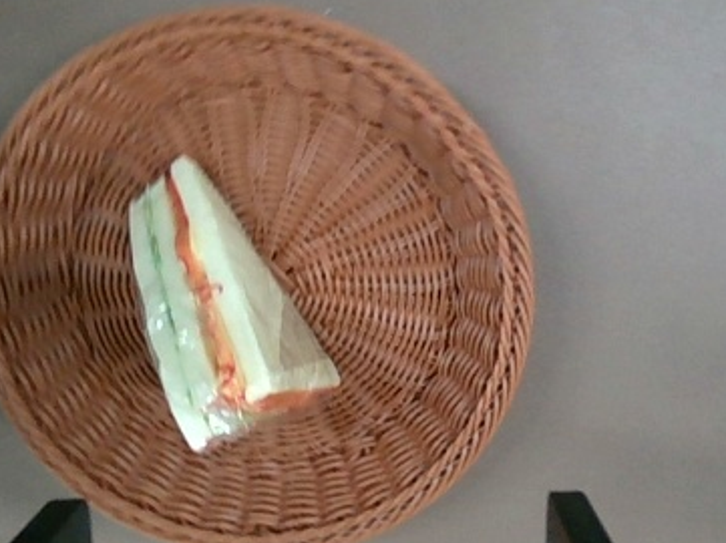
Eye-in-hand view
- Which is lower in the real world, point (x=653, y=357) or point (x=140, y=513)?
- Point (x=653, y=357)
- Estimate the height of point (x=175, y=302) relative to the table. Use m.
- 0.086 m
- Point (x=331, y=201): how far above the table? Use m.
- 0.017 m
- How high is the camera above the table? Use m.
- 0.441 m
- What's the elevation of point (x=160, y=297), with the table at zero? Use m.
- 0.082 m
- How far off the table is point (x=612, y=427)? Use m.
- 0.000 m
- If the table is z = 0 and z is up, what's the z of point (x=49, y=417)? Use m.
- 0.045 m
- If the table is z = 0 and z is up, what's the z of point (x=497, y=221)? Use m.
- 0.058 m
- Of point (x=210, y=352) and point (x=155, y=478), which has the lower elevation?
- Point (x=155, y=478)
